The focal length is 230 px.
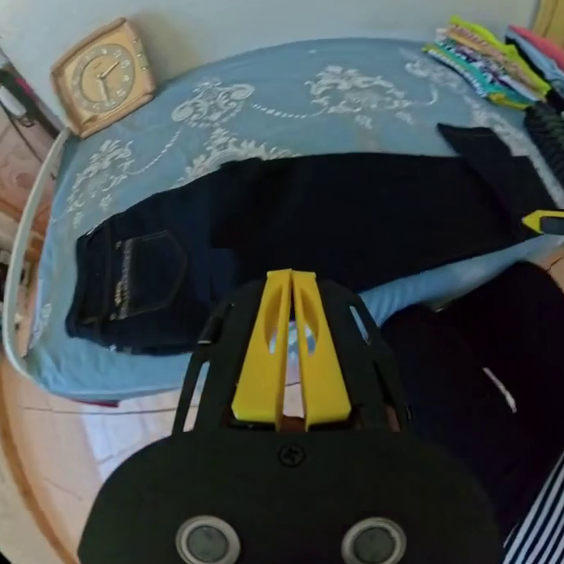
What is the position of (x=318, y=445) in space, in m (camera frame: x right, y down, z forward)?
(0.009, 0.041, 0.049)

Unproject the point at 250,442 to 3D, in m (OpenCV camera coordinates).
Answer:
(-0.008, 0.040, 0.050)

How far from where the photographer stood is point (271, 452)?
1.88 inches

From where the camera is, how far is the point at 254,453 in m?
0.047

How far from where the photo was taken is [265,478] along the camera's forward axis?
4.2cm

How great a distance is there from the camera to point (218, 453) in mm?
47

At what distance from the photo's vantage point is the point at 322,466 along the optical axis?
4.4cm

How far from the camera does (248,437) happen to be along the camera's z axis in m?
0.051

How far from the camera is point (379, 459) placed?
44mm

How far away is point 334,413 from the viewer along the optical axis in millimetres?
61

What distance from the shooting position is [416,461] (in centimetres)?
4.1

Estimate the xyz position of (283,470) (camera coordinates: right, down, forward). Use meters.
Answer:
(0.000, 0.045, 0.044)
